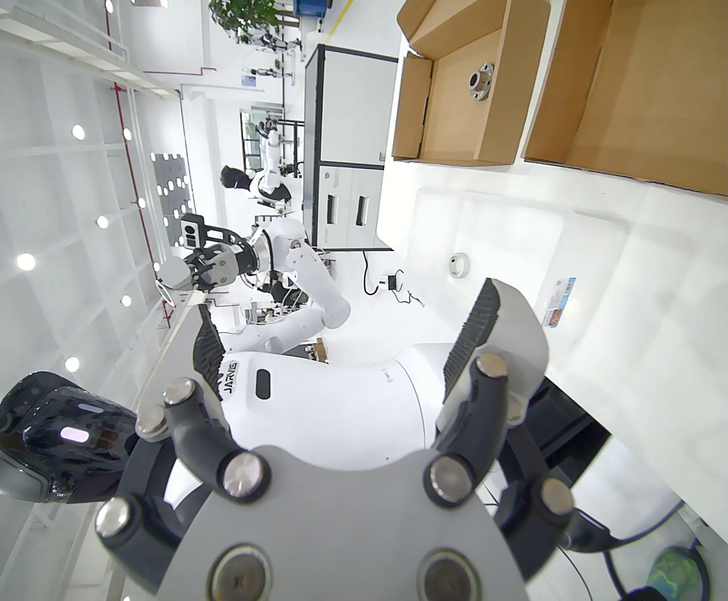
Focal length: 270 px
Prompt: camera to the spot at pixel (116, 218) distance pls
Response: 4.430 m.

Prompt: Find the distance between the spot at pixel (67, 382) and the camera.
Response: 0.465 m.

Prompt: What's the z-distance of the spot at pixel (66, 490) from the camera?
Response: 0.377 m.

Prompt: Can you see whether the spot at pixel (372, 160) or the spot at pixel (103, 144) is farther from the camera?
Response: The spot at pixel (103, 144).

